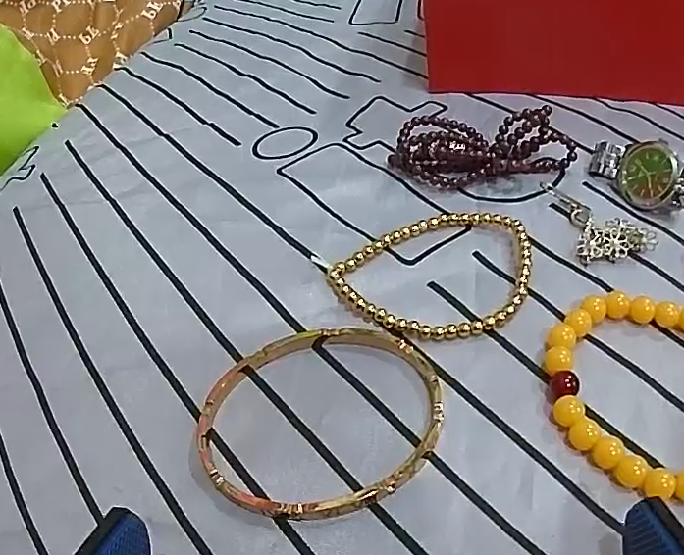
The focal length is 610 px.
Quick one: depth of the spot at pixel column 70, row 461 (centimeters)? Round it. 15
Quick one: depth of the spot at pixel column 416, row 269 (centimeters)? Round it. 18
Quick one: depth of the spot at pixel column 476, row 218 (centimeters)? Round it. 19
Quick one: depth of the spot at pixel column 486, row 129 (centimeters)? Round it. 23
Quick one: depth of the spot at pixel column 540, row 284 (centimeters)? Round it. 17
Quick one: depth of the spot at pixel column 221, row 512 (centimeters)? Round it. 13
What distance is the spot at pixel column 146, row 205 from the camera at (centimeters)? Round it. 22
